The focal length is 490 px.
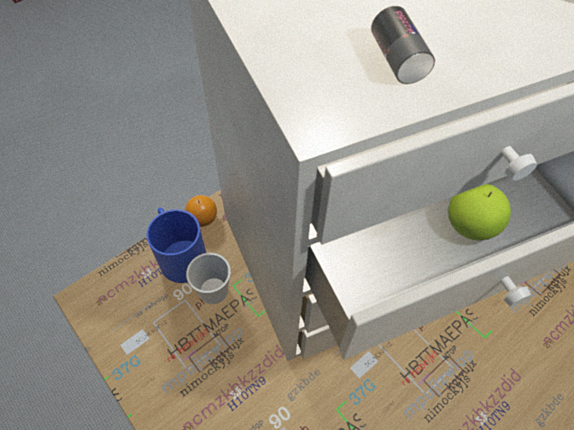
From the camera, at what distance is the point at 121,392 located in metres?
0.78

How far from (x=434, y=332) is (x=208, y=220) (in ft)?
1.48

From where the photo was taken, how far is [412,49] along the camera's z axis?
0.38 meters

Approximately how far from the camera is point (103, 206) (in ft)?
6.61

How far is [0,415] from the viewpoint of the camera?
5.159 ft

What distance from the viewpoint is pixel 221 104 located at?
58.7cm

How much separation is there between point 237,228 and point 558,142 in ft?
1.64

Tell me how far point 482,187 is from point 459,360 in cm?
36.1

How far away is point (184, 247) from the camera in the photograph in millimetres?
916

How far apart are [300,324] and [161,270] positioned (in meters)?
0.31

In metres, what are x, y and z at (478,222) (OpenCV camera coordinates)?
(0.224, 0.009, 0.575)

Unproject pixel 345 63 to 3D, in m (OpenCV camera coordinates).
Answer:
(0.050, -0.131, 0.421)

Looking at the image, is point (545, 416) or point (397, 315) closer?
point (397, 315)

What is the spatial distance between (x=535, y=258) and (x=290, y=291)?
26.5cm

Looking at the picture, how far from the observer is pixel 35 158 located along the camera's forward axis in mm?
2148

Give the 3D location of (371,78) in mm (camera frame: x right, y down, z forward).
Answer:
(71, -115, 411)

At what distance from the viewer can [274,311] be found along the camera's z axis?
29.73 inches

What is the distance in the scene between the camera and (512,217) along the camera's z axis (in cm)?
64.1

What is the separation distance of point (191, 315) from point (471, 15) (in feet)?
2.07
